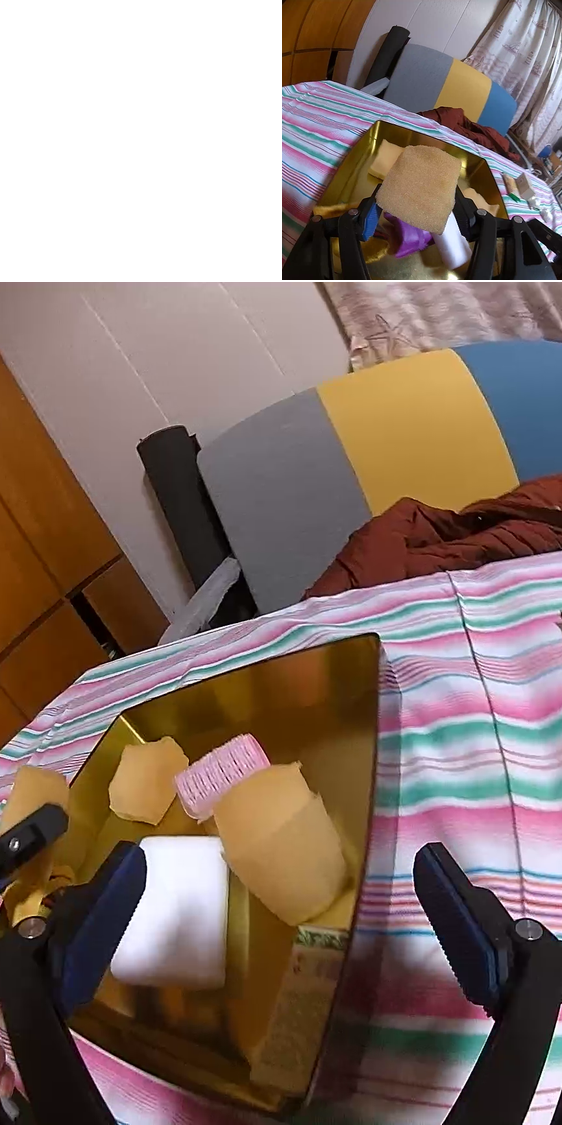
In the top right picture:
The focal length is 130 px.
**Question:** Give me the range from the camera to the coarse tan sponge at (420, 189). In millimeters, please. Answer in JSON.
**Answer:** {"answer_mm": 86}

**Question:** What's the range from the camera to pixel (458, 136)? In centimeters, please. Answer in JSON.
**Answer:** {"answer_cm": 46.4}

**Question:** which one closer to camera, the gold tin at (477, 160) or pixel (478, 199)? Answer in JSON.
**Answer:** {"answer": "pixel (478, 199)"}

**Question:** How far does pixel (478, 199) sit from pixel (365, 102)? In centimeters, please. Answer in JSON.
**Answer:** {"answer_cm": 43.8}

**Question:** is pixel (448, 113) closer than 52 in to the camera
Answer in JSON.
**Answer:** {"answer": true}

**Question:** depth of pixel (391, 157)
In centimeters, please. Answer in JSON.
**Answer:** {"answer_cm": 21.5}

